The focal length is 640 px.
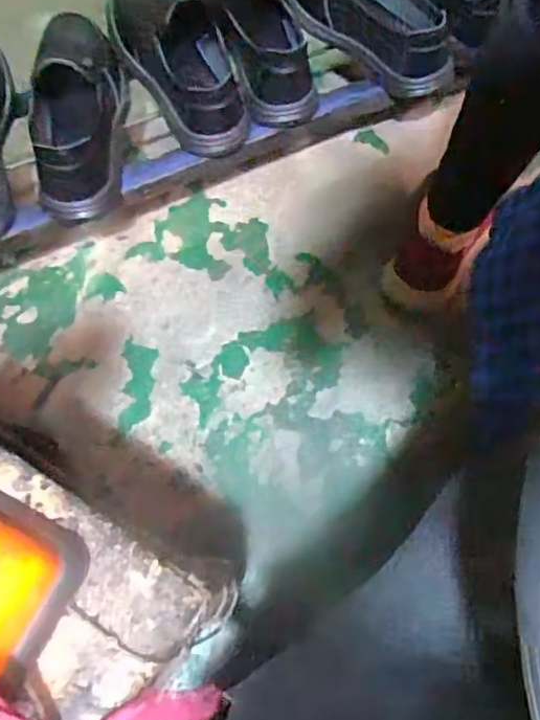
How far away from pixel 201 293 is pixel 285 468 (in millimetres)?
246

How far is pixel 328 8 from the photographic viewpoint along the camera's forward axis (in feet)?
2.596

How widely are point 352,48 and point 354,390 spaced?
43.9 cm

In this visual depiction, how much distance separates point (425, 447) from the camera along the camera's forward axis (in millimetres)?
695

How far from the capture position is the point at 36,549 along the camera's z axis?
0.358 metres

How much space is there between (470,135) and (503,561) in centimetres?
44.0

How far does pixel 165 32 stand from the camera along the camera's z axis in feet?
2.385

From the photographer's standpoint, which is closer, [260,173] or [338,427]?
[338,427]

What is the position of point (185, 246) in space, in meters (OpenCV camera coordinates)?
(-0.109, -0.147, 0.822)

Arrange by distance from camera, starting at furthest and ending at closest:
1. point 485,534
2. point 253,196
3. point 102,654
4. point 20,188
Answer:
point 20,188 > point 253,196 > point 102,654 > point 485,534

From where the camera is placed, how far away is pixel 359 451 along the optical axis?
27.30 inches

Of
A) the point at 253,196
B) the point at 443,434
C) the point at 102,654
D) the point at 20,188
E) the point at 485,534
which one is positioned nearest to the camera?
the point at 485,534

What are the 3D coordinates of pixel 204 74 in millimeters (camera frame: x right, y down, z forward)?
(-78, -341, 748)

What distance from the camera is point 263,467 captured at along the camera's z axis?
69.2 centimetres

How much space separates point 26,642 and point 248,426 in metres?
0.385

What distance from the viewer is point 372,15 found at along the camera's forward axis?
0.780 metres

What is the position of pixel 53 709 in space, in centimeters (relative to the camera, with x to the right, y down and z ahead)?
(-11.7, 18.9, 36.0)

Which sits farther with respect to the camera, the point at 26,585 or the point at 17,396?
the point at 17,396

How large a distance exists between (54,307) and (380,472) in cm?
44.2

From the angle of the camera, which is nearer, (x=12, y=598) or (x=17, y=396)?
(x=12, y=598)

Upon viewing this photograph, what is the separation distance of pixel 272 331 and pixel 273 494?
0.195 metres

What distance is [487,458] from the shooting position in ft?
2.260

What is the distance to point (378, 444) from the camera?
70.0 centimetres
